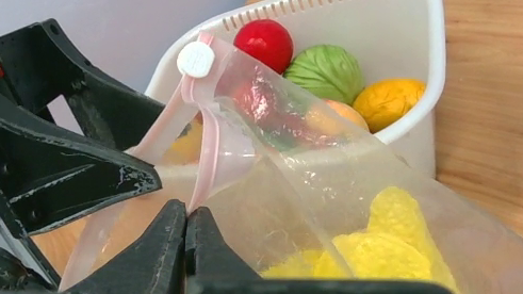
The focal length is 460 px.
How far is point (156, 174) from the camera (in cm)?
23.3
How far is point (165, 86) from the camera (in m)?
0.61
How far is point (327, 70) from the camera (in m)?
0.54
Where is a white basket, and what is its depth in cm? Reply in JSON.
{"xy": [372, 13], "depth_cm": 53.4}
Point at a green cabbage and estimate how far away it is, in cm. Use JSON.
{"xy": [325, 71], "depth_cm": 53.8}
